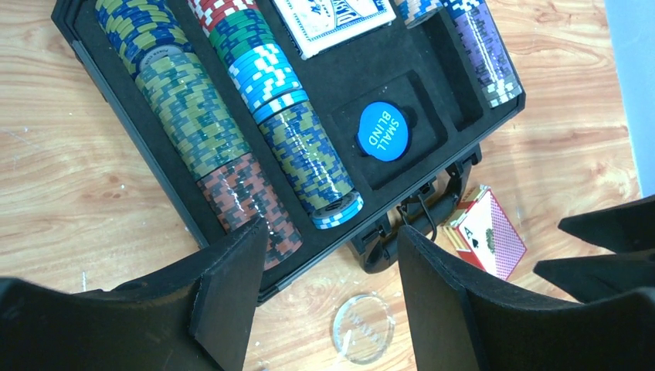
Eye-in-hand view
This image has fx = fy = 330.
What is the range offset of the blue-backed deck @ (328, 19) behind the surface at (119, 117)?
54 mm

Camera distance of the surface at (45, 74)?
214 mm

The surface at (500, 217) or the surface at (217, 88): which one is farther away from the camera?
the surface at (500, 217)

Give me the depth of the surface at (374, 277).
304 mm

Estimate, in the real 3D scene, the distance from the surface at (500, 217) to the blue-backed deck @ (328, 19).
262 mm

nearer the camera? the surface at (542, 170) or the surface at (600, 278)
the surface at (600, 278)

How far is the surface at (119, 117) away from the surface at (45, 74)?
81 mm

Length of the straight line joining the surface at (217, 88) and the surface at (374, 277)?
205 mm

